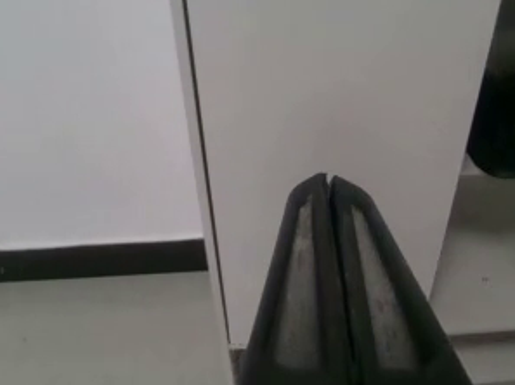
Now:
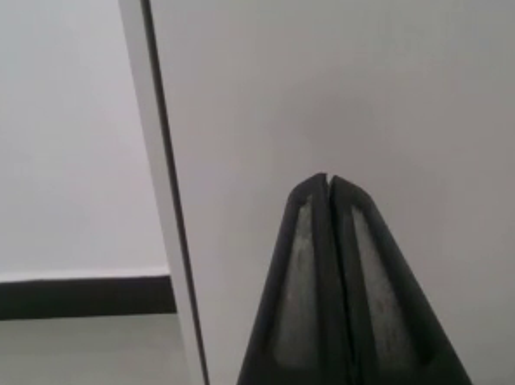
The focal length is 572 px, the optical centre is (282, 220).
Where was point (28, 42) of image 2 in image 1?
[92, 64]
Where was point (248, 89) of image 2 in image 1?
[255, 97]
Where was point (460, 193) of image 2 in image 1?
[380, 156]
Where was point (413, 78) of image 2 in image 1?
[345, 90]
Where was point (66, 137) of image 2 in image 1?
[115, 132]
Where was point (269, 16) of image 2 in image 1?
[266, 60]
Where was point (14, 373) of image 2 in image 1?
[71, 316]
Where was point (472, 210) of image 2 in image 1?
[389, 167]
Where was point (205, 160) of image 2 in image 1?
[231, 137]
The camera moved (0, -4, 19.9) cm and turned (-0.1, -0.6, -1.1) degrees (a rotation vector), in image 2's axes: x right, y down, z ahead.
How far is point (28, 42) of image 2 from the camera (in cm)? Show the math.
Match in image 1: (92, 64)
Lens distortion: small
Without the rotation = (92, 64) rotated by (0.1, 0.6, 1.1) degrees = (102, 60)
Shift in x = 102 - 28 = 74 px
Pixels from centre = 102 - 282 = -180 px
Depth = (focal length · move right - pixels from centre · move ahead) / shift = (572 · 0 - (-180) · 19.9) / 74 = (0 - (-3582)) / 74 = 3582 / 74 = 48.4 cm
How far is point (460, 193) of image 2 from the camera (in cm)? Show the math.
Match in image 1: (380, 156)
Lens distortion: small
Without the rotation = (380, 156) rotated by (0.1, 0.6, 1.1) degrees = (387, 157)
Shift in x = 387 - 460 = -73 px
Pixels from centre = 387 - 282 = 105 px
Depth = (focal length · move right - pixels from centre · move ahead) / shift = (572 · 0 - 105 · 19.9) / (-73) = (0 - 2089.5) / (-73) = -2089.5 / (-73) = 28.6 cm
